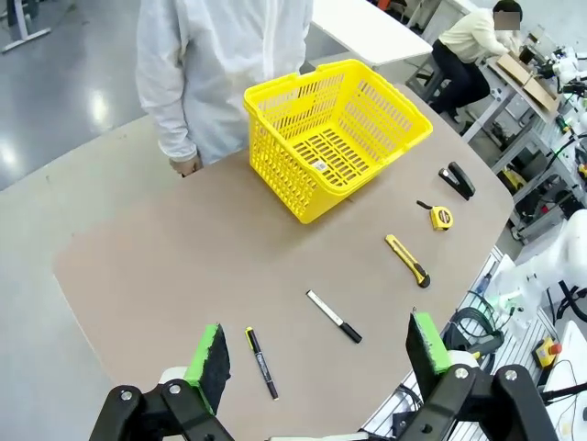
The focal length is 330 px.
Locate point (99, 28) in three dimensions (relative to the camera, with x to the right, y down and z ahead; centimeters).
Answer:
(-164.9, -167.3, 215.3)

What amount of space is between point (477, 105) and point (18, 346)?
418.1cm

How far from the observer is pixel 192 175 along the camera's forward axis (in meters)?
0.667

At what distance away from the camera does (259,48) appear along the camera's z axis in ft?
2.111

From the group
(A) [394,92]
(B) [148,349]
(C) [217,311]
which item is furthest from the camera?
(A) [394,92]

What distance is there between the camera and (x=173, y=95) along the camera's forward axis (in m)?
0.661

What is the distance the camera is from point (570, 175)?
151.6 centimetres

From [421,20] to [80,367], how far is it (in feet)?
14.979

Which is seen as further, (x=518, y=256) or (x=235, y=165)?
(x=518, y=256)

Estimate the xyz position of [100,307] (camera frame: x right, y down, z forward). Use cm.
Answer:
(-33.2, 14.5, 49.8)

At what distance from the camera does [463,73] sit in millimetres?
2198

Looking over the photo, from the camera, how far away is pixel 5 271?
1.185 metres

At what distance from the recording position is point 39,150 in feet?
5.015

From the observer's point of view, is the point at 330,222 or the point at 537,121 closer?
the point at 330,222

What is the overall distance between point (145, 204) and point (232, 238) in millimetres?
187

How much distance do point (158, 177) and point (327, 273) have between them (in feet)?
4.410

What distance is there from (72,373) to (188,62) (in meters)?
1.323

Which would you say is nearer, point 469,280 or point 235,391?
point 235,391

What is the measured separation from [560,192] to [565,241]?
184.8 cm

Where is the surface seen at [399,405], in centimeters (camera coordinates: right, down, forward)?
(25.6, 43.3, 68.2)

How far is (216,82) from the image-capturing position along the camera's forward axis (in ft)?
2.123

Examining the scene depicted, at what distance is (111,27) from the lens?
219.1cm

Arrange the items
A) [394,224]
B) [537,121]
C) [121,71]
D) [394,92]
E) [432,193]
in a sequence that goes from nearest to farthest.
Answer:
[394,92] < [394,224] < [432,193] < [537,121] < [121,71]
